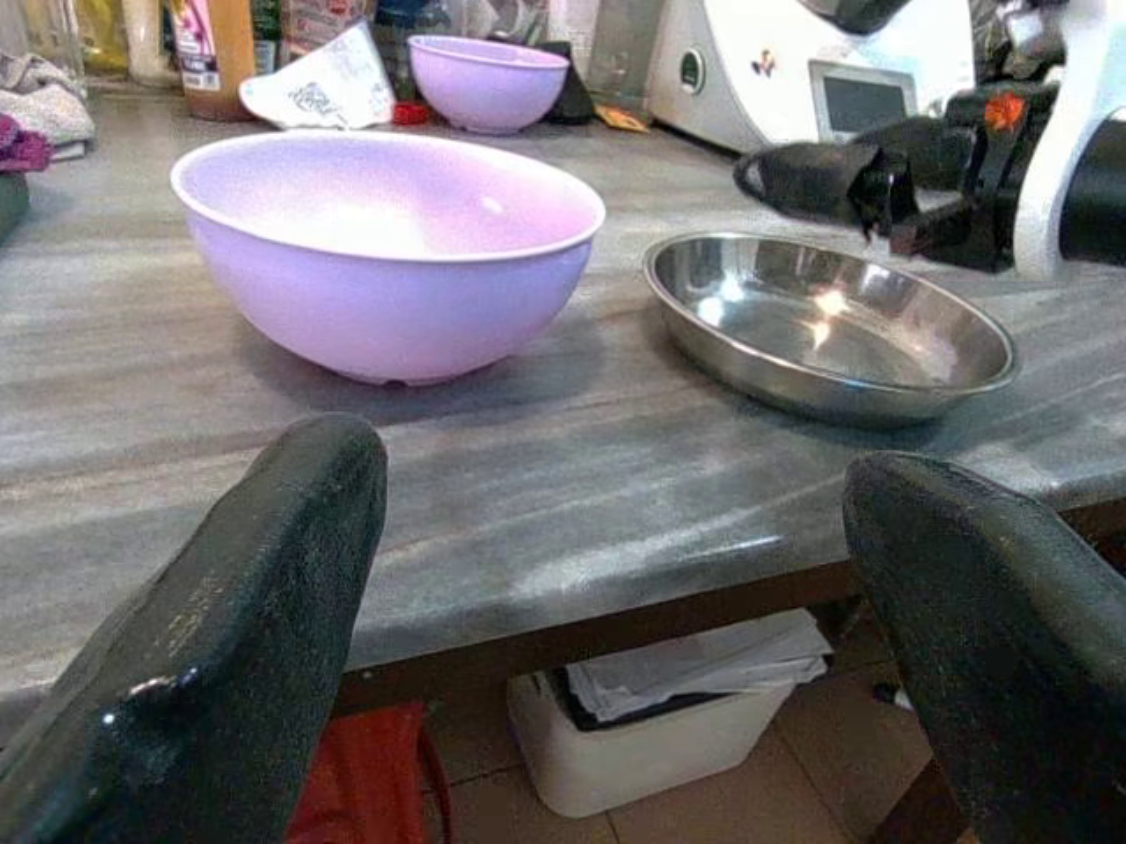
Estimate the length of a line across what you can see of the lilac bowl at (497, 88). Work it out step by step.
True span ≈ 12.5 cm
Edges: (414, 76), (556, 98)
Apparent span = √((556 − 414)² + (98 − 76)²) = 144 px
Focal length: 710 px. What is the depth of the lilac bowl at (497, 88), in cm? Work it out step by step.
Depth = focal length × true span / apparent span = 710 × 12.5 / 144 = 61.6 cm
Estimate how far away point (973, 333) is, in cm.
30.1
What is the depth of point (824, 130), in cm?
63.3
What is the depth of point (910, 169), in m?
0.26
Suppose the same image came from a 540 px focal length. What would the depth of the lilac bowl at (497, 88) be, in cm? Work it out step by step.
Depth = focal length × true span / apparent span = 540 × 12.5 / 144 = 46.9 cm
